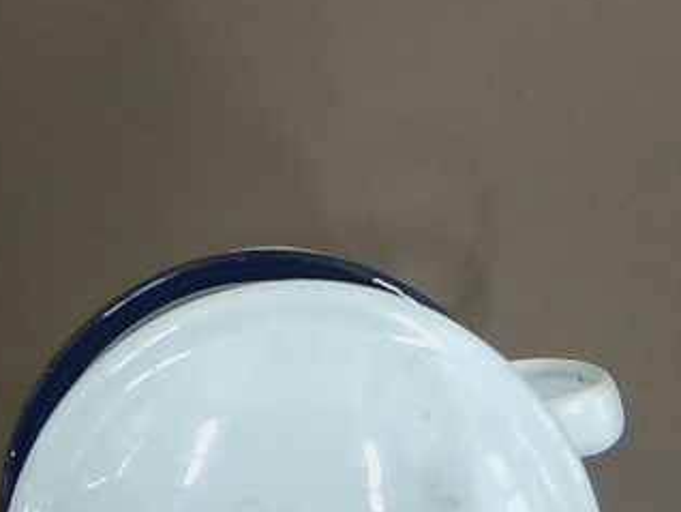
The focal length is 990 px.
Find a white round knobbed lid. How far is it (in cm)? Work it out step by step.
Position in the image: (288, 442)
Opposite edges: (22, 467), (581, 467)
Size in pixels = 581 - 22 = 559 px
Physical size ≈ 9.6 cm
Distance = focal length * physical size / size in pixels = 990 * 9.6 / 559 = 17.0 cm
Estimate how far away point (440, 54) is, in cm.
29.7
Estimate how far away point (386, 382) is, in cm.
16.5
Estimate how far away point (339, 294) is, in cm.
16.8
